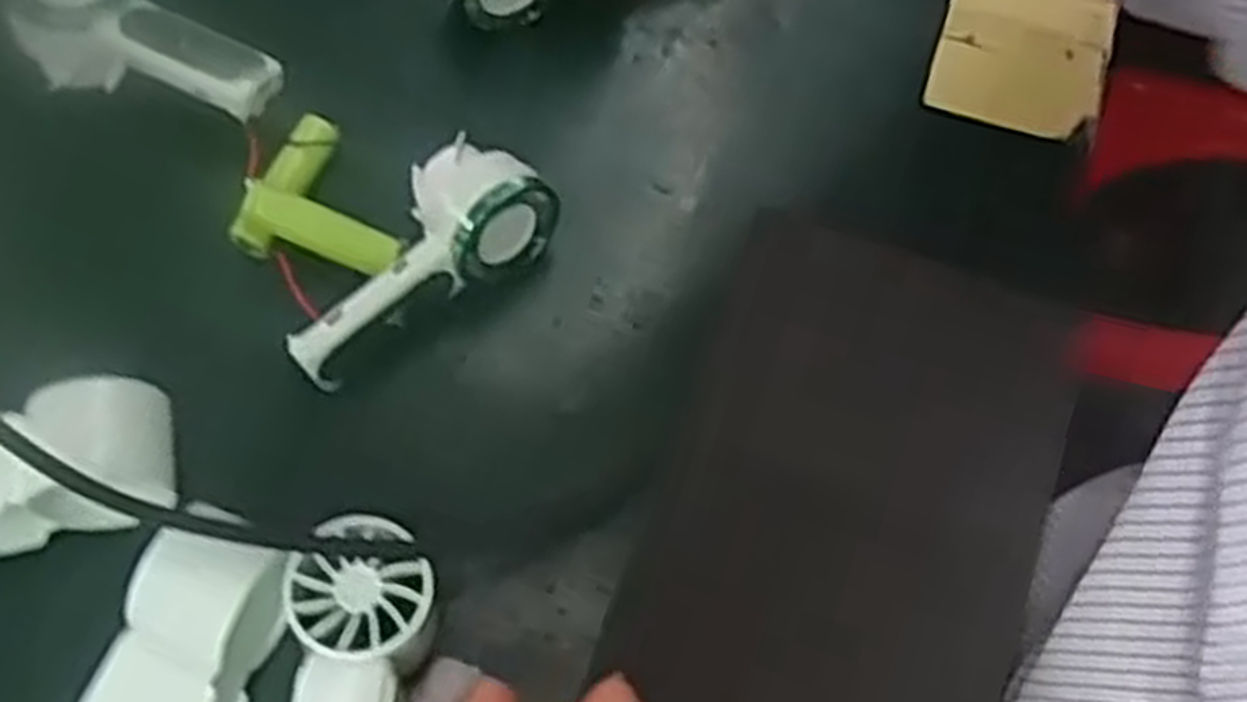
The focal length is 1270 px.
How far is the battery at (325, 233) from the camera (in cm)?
40.5
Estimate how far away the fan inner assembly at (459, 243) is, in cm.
39.6
